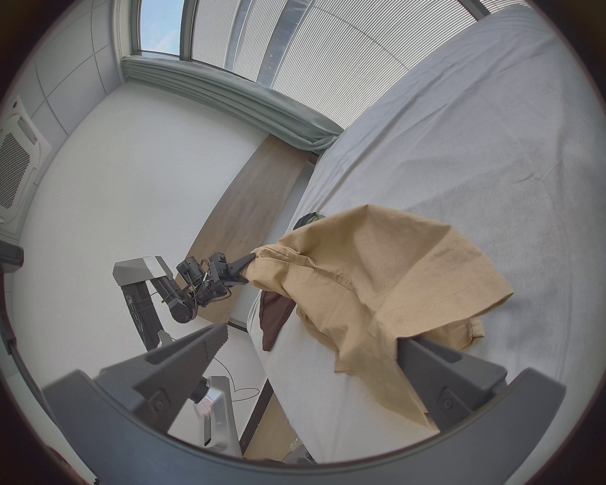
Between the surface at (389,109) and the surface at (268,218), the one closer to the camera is the surface at (389,109).
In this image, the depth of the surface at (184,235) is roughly 87.4 centimetres.
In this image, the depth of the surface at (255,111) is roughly 103.7 centimetres.
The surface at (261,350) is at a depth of 53.1 centimetres.
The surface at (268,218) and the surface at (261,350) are 78.8 centimetres apart.
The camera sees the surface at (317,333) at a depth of 32.1 centimetres.
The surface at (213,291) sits 34.9 centimetres from the camera.
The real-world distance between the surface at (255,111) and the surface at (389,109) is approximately 101.8 centimetres.
